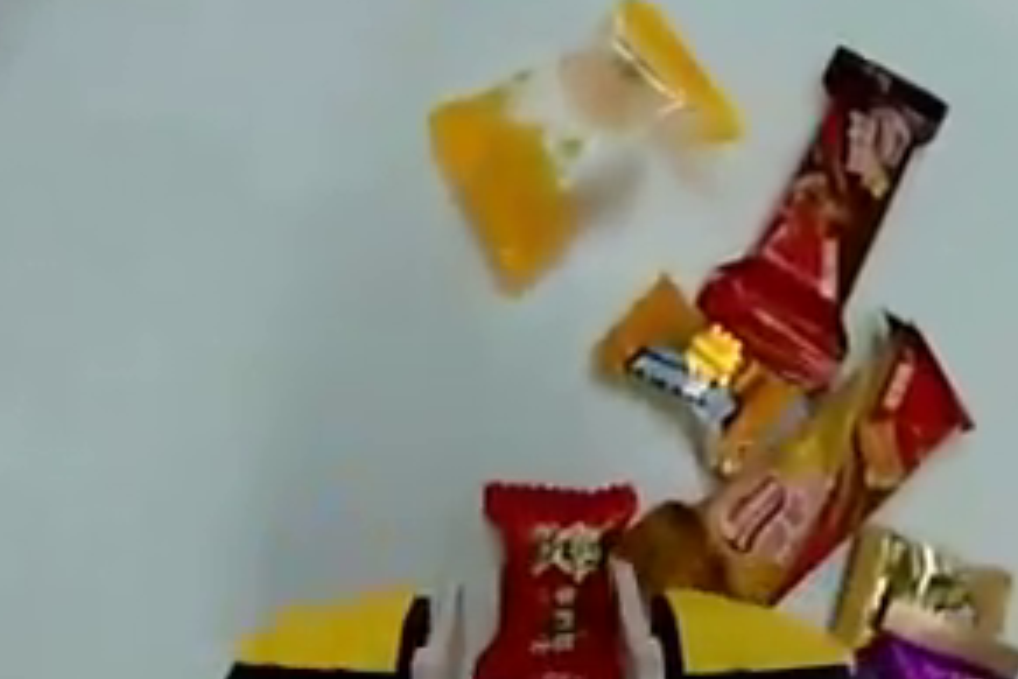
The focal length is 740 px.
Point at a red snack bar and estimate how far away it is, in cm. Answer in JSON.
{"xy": [781, 295], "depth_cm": 16.4}
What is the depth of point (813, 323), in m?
0.161
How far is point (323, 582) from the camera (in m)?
0.145
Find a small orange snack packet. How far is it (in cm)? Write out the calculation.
Location: (540, 155)
Opposite edges: (461, 212), (687, 51)
Apparent size = √((687 − 461)² + (212 − 51)²) = 277 px
Physical size ≈ 7.1 cm
Depth = focal length × physical size ÷ apparent size = 740 × 7.1 ÷ 277 = 19.0 cm
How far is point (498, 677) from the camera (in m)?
0.130
